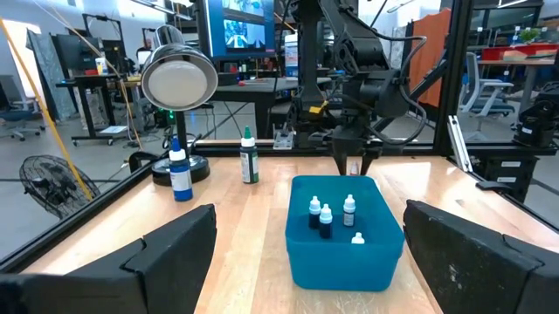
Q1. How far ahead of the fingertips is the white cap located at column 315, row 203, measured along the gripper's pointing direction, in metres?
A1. 0.276 metres.

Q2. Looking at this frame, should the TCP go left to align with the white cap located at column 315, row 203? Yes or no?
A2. No.

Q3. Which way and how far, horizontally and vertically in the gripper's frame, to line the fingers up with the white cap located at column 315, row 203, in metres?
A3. Right 0.039 metres; down 0.149 metres.

